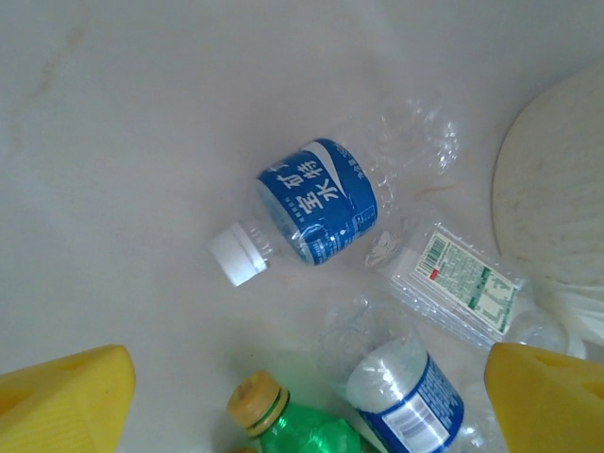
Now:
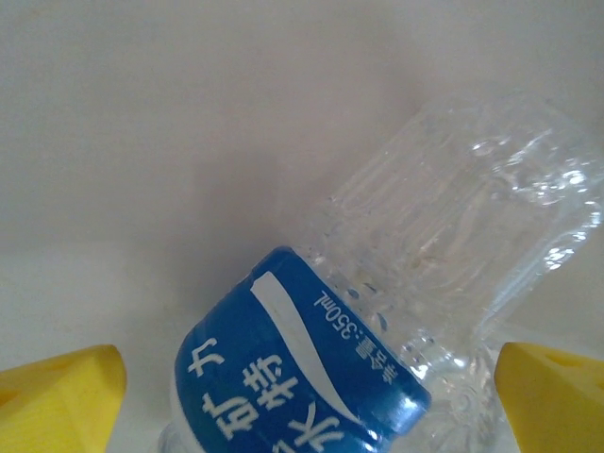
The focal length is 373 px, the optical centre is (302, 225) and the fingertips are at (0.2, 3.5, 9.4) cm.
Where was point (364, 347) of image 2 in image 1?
[352, 162]
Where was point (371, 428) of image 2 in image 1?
[349, 198]
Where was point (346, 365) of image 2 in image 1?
[343, 165]
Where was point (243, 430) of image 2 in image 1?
[295, 186]
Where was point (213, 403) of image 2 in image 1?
[282, 177]
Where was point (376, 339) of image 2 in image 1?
[356, 161]
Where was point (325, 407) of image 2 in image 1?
[332, 182]
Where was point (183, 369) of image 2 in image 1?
[266, 172]
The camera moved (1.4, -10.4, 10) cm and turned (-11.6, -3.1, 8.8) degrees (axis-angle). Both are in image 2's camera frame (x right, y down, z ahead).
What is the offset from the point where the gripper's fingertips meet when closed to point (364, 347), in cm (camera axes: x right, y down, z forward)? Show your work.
Same point in image 1: (352, 162)
Lens distortion: small
Without the rotation = (352, 162) rotated by (11.6, 3.1, -8.8) degrees = (359, 71)
Shift in y = 71 - 347 = -276 px
Pixels from centre = 71 - 225 = -154 px
Depth = (focal length * move down - pixels from centre * move ahead) / shift = (373 * (-10.4) - (-154) * 10) / (-276) = (-3879.2 - (-1540)) / (-276) = -2339.2 / (-276) = 8.5 cm
Right of the camera = (x - centre x) * depth / focal length = (364 - 302) * 8.5 / 373 = 1.4 cm
Down from the camera = (y - centre y) * depth / focal length = (347 - 225) * 8.5 / 373 = 2.8 cm
Offset = (right, down, depth) - fingertips = (1.4, 2.8, 8.5) - (0.2, 3.5, 9.4) = (1.2, -0.7, -0.9) cm
Between the fingers? yes
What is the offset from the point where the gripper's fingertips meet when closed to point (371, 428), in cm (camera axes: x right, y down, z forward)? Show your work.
Same point in image 1: (349, 198)
Lens distortion: small
Without the rotation = (349, 198) rotated by (11.6, 3.1, -8.8) degrees = (361, 111)
Shift in y = 111 - 428 = -317 px
Pixels from centre = 111 - 225 = -114 px
Depth = (focal length * move down - pixels from centre * move ahead) / shift = (373 * (-10.4) - (-114) * 10) / (-317) = (-3879.2 - (-1140)) / (-317) = -2739.2 / (-317) = 8.6 cm
Right of the camera = (x - centre x) * depth / focal length = (371 - 302) * 8.6 / 373 = 1.6 cm
Down from the camera = (y - centre y) * depth / focal length = (428 - 225) * 8.6 / 373 = 4.7 cm
Offset = (right, down, depth) - fingertips = (1.6, 4.7, 8.6) - (0.2, 3.5, 9.4) = (1.4, 1.2, -0.8) cm
Between the fingers? yes
